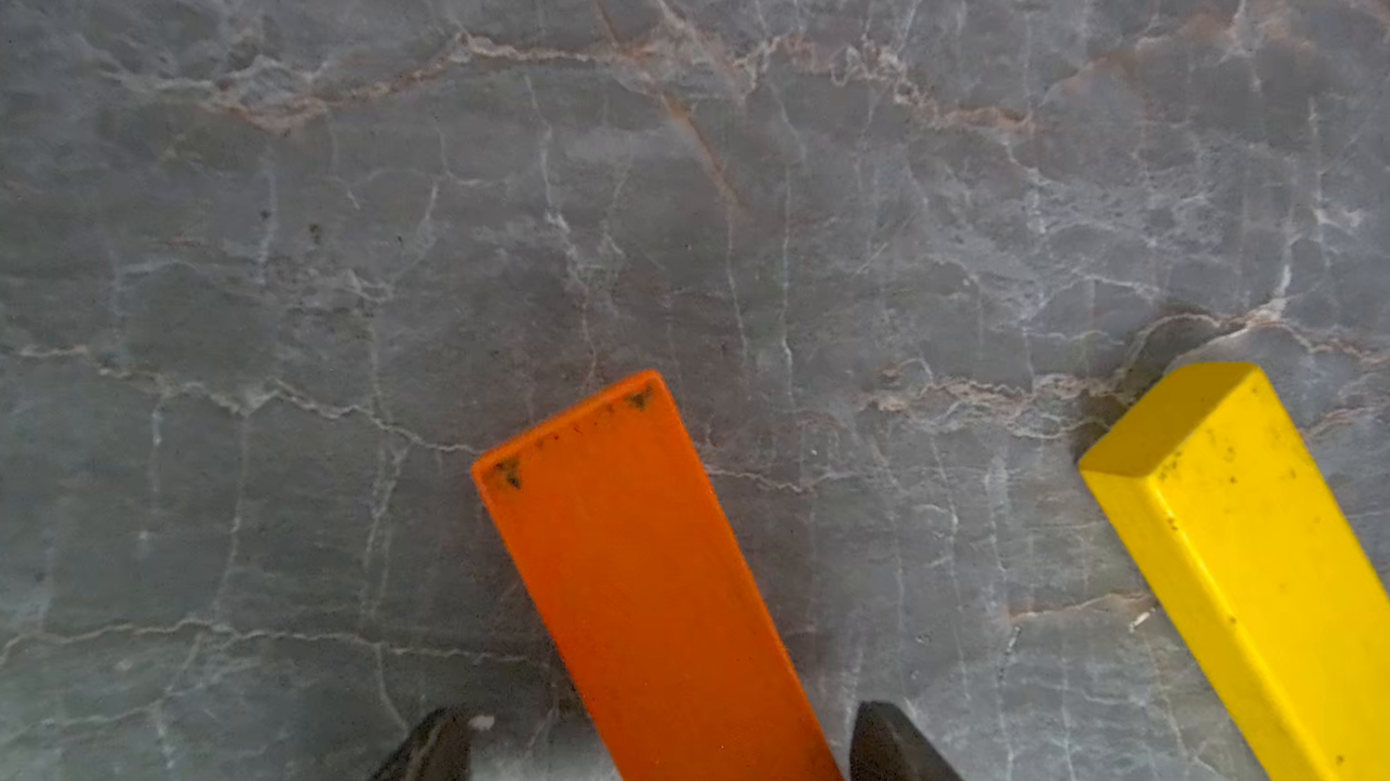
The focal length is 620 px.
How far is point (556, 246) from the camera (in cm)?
9.4
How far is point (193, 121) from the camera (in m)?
0.084
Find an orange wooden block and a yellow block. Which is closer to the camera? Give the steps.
Orange wooden block: pixel (599, 493), depth: about 8.1 cm
Yellow block: pixel (1200, 474), depth: about 10.1 cm
Compare the depths: 8.1 < 10.1
Closer: orange wooden block
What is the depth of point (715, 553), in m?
0.084
